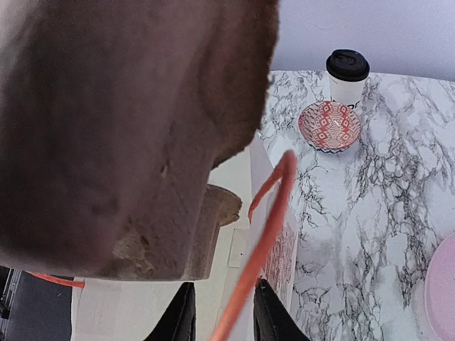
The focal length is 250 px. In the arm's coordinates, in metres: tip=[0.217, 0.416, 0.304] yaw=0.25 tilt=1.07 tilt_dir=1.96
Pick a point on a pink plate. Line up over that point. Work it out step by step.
Pink plate: pixel (329, 126)
Spot straight below the gripper: (270, 308)
Offset right in the picture ≈ 0.157 m
Offset up in the picture ≈ 0.319 m
Picture right, in the arm's axes = (cos(yaw), sin(yaw)) = (cos(0.25), sin(0.25)) = (0.969, 0.247)
Picture up, in the arm's axes = (-sin(yaw), cos(yaw)) = (-0.247, 0.969)
Move = offset right × picture right + offset up × picture up = 0.157 × (0.969, 0.247) + 0.319 × (-0.247, 0.969) = (0.073, 0.348) m
Target = tip + move = (0.217, 0.416) + (0.073, 0.348) = (0.290, 0.764) m
Length of the move = √(0.073² + 0.348²) = 0.356 m
Lined up to begin with (within 0.02 m)? 0.356 ≥ 0.02, so no
